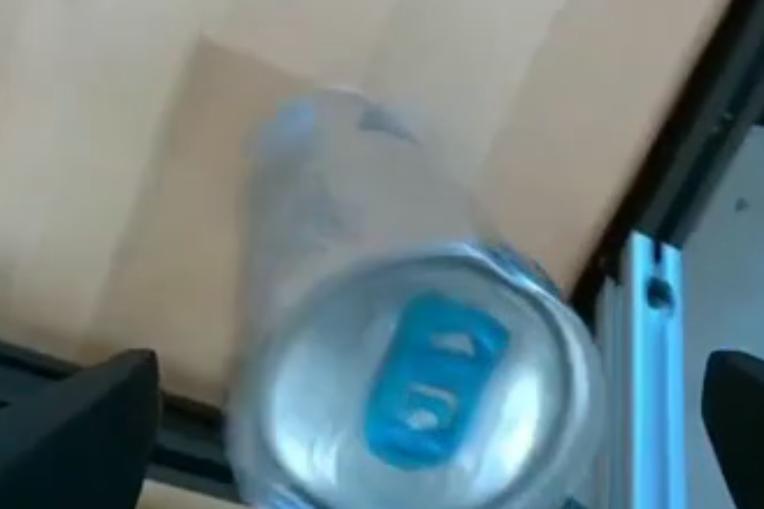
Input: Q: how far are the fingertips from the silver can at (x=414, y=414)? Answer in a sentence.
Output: I estimate 0.6 centimeters.
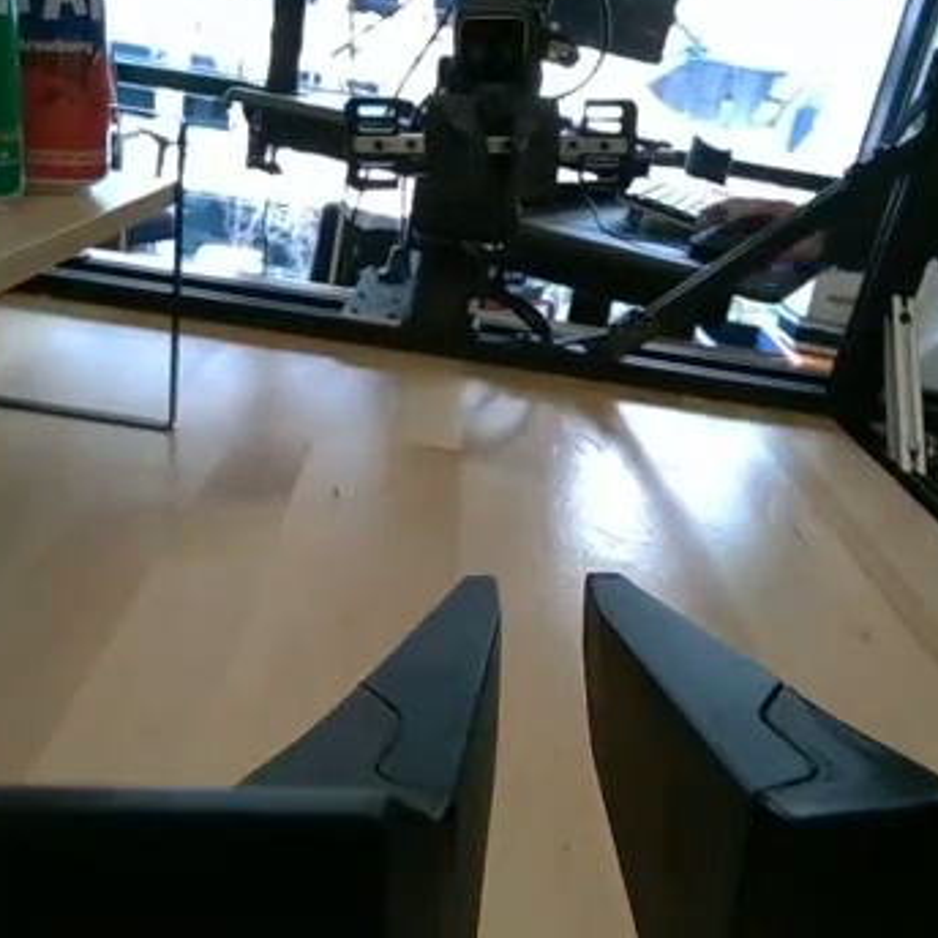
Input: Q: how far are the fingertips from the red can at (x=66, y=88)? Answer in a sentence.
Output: I estimate 35.8 centimeters.
